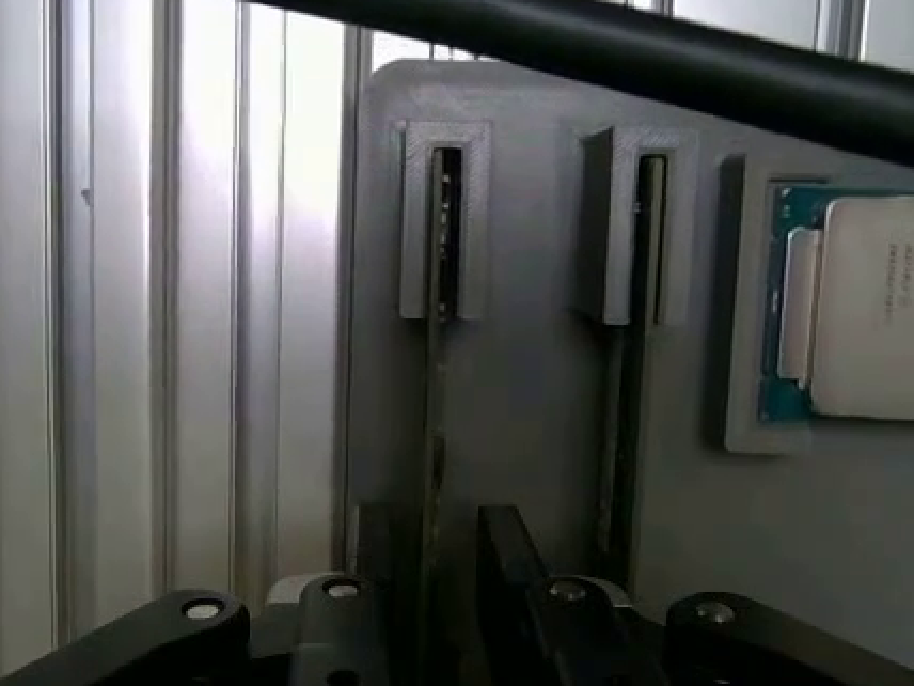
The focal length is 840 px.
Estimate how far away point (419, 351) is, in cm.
17.4
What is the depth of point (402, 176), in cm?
15.1
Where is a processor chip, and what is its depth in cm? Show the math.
Pixel: (906, 295)
Edges: (900, 420), (911, 196)
Apparent size = sqrt((911 - 900)**2 + (420 - 196)**2) = 224 px
Physical size ~ 4.2 cm
Depth = focal length * physical size / apparent size = 840 * 4.2 / 224 = 15.8 cm
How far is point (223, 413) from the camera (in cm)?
18.3
